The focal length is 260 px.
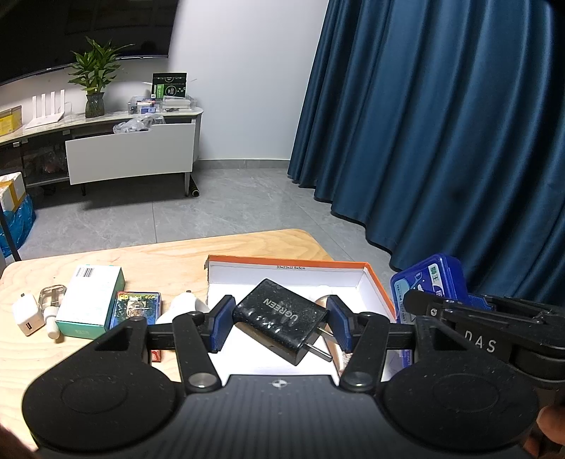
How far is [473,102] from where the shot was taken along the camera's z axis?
0.685 m

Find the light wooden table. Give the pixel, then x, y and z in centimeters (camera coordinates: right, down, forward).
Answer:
[159, 254], at (-19.3, 1.9, 38.6)

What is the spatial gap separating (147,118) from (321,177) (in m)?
1.017

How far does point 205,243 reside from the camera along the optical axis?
43.2 cm

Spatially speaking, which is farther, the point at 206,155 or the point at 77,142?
the point at 206,155

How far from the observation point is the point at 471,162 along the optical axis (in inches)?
31.05

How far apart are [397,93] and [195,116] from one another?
966mm

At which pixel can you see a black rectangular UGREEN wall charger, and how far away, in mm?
[279, 318], 135 mm

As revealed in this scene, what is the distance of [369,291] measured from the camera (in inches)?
14.34

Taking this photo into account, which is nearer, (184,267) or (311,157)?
(184,267)

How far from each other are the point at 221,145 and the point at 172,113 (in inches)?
23.31

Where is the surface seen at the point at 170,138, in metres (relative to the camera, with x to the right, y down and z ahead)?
(-0.485, -0.453, 1.015)

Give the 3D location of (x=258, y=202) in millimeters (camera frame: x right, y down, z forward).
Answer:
(-129, -216, 1428)

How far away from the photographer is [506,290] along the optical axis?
654mm

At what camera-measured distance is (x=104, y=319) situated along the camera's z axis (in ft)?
0.756

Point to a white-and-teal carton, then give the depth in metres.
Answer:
[93,302], 0.243 metres

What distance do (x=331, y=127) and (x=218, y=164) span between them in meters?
0.778

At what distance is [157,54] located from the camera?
103.5 cm

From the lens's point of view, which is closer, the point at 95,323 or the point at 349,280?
the point at 95,323

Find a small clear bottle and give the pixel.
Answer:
[52, 307]

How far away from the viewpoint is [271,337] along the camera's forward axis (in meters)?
0.129

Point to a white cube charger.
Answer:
(27, 314)

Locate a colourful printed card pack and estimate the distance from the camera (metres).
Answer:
(136, 307), 0.270 metres
